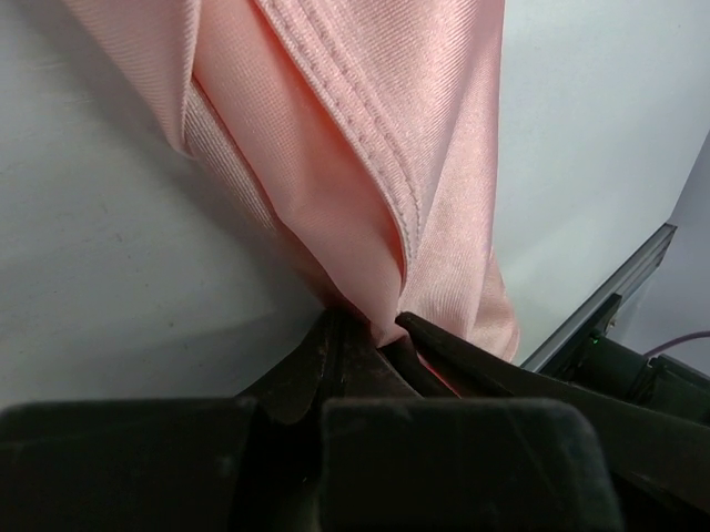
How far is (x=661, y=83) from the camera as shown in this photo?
303mm

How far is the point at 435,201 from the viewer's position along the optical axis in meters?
0.142

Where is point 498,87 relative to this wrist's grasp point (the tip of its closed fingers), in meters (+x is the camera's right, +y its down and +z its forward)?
(0.055, -0.081, 0.001)

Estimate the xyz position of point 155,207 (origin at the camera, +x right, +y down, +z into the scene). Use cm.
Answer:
(-4.3, -1.4, 9.2)

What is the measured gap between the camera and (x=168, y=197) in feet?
0.305

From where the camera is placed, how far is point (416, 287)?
14.8 centimetres

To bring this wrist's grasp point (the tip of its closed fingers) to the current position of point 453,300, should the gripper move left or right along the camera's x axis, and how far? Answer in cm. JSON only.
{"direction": "right", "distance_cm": 4.1}

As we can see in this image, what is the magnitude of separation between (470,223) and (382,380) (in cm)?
8.9

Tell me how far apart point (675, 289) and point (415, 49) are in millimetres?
741

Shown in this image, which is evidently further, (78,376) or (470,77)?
(470,77)

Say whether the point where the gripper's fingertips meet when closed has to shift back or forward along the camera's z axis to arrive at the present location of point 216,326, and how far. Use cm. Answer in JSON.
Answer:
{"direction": "back", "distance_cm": 3.2}

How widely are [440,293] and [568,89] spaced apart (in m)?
0.127

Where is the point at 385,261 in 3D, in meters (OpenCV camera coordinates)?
(0.007, -0.003, 0.114)

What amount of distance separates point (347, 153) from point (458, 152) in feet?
0.197

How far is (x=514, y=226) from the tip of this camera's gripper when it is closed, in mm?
125

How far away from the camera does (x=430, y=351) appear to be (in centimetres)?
12.7

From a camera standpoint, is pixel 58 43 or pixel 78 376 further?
pixel 78 376

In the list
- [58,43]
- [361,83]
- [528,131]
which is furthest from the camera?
[528,131]

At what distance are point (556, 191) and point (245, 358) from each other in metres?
0.203

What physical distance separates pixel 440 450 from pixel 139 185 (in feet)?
0.267

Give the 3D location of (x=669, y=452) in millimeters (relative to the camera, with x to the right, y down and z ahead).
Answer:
(61, 35, 84)

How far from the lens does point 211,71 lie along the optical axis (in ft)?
0.261

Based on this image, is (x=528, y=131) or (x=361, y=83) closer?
(x=361, y=83)

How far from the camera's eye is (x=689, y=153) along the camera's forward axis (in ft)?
1.595

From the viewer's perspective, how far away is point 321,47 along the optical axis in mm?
85

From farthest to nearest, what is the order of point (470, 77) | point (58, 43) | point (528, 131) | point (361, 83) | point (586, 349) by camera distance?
point (586, 349), point (528, 131), point (470, 77), point (361, 83), point (58, 43)

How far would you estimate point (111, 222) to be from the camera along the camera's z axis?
0.087m
